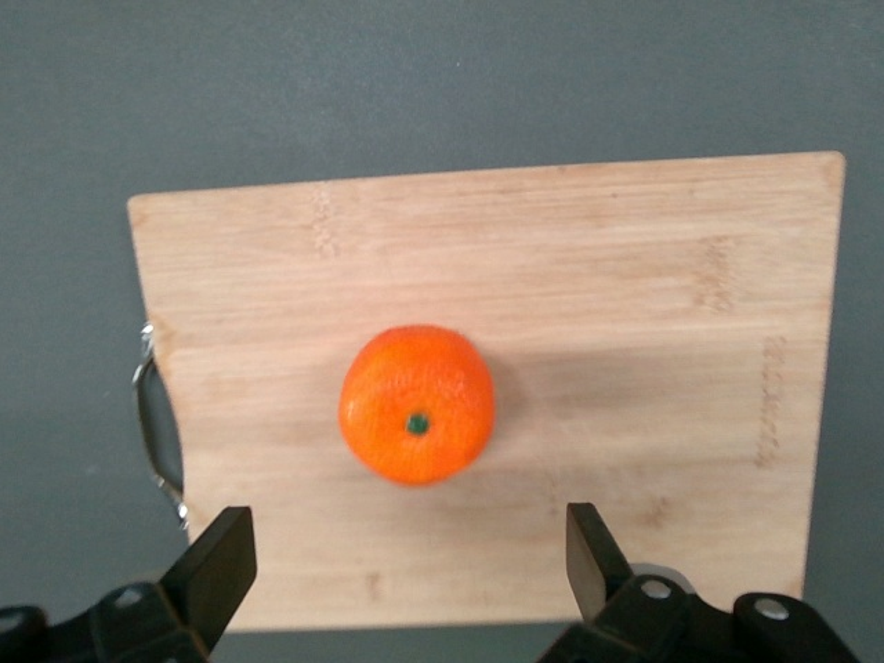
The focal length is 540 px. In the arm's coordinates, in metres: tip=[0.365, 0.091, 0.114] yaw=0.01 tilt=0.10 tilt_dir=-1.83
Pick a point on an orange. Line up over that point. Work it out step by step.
Orange: pixel (416, 408)
Where the gripper would land: (424, 462)
Gap right in the image ~ -0.003 m
Gap up in the image ~ 0.023 m
Image right, in the arm's axes = (cos(yaw), sin(yaw)) = (cos(0.01), sin(0.01)) = (1.000, 0.010)
Image up, in the arm's axes = (-sin(yaw), cos(yaw)) = (-0.010, 1.000)
Move = gap right * image right + gap up * image up = -0.003 * (1.000, 0.010) + 0.023 * (-0.010, 1.000) = (-0.003, 0.023) m
Target = tip + move = (0.365, 0.091) + (-0.003, 0.023) = (0.362, 0.114) m
Distance to move = sqrt((-0.003)**2 + 0.023**2) = 0.023 m
Already lined up (within 0.02 m)? 0.023 >= 0.02, so no
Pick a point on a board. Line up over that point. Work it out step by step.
Board: pixel (642, 303)
Where the gripper would land: (424, 462)
Gap right in the image ~ 0.103 m
Gap up in the image ~ 0.057 m
Image right, in the arm's axes = (cos(yaw), sin(yaw)) = (cos(0.01), sin(0.01)) = (1.000, 0.010)
Image up, in the arm's axes = (-sin(yaw), cos(yaw)) = (-0.010, 1.000)
Move = gap right * image right + gap up * image up = 0.103 * (1.000, 0.010) + 0.057 * (-0.010, 1.000) = (0.102, 0.058) m
Target = tip + move = (0.365, 0.091) + (0.102, 0.058) = (0.467, 0.149) m
Distance to move = sqrt(0.102**2 + 0.058**2) = 0.117 m
Already lined up (within 0.02 m)? 0.117 >= 0.02, so no
